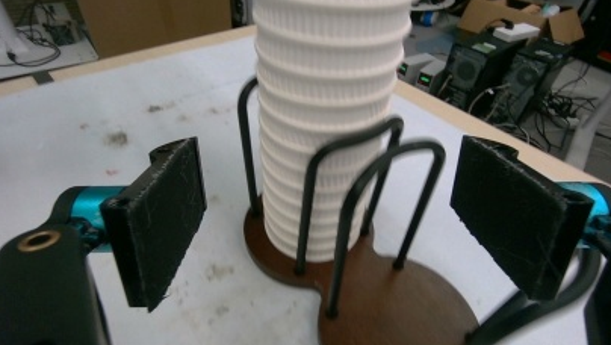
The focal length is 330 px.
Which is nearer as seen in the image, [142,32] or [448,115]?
[448,115]

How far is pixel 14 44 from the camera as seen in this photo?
63.77 inches

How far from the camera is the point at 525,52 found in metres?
1.46

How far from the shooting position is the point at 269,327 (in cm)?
22.1

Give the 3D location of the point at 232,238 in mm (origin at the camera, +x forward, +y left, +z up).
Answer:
(272, 61, -55)

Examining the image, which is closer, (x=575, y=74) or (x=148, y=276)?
(x=148, y=276)

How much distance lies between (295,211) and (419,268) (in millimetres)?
111

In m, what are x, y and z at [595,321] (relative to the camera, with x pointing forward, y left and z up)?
(0.062, -0.054, -0.028)

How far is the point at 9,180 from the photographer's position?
0.30 metres

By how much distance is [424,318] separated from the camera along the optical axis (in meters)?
0.22

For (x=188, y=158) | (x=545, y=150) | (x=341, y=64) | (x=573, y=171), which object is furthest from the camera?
(x=545, y=150)

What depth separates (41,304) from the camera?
49mm

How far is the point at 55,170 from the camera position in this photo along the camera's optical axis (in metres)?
0.32

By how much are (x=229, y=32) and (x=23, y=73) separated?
147.4 centimetres

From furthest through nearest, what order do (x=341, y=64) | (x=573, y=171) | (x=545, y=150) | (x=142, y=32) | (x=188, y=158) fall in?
(x=142, y=32), (x=545, y=150), (x=573, y=171), (x=341, y=64), (x=188, y=158)

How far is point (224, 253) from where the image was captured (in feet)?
0.86

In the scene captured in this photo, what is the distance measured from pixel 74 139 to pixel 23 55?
181.6 centimetres

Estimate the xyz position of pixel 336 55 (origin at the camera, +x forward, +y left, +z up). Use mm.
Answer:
(142, -13, 51)

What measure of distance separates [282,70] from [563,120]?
1999 mm

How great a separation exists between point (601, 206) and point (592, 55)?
2.99 metres

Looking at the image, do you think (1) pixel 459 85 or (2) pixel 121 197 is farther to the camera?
(1) pixel 459 85

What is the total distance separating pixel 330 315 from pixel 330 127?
12.5cm

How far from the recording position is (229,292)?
237 millimetres
